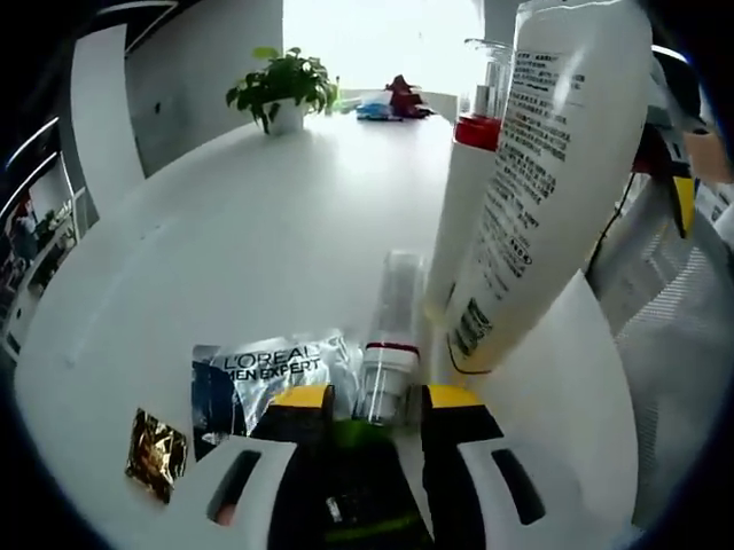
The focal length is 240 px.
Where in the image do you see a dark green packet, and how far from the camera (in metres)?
(356,440), 0.106 metres

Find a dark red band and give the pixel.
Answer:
[393, 346]

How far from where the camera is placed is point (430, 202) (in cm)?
29.4

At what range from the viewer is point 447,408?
0.08 metres

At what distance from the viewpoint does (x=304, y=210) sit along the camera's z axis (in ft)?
0.92

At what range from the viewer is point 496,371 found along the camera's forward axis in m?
0.14

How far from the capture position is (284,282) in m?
0.20

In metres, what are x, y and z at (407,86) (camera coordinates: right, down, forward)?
(0.167, -0.890, 0.887)

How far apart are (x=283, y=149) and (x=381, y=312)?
0.56 meters

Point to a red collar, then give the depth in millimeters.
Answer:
(477, 133), 79 millimeters

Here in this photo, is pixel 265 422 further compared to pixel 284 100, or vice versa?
pixel 284 100

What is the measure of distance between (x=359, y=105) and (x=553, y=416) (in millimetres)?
1098

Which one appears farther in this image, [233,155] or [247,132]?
[247,132]

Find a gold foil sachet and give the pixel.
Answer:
[157,449]

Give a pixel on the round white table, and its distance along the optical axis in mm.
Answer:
(231, 229), 258 mm

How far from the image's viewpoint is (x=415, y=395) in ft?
0.41

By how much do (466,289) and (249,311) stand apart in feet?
0.52

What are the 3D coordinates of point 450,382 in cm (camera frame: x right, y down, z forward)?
(4.7, 6.5, 13.3)

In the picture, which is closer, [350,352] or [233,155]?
[350,352]

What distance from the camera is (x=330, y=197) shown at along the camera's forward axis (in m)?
0.30

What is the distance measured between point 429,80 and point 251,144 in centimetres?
193.0

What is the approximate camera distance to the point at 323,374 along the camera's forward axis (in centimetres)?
13.7
